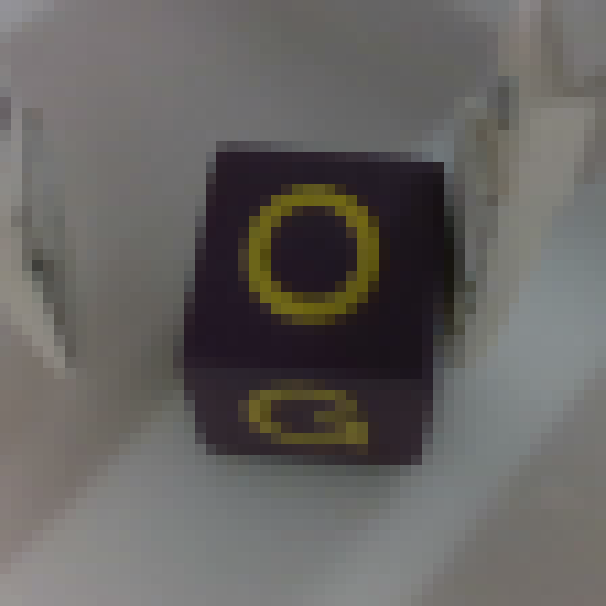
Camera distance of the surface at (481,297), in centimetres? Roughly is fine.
18 centimetres
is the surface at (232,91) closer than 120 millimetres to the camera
no
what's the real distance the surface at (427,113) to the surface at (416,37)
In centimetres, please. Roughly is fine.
2 centimetres
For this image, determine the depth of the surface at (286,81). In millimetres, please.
210 millimetres
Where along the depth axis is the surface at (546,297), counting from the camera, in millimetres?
190 millimetres
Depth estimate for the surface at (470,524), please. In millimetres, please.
173 millimetres
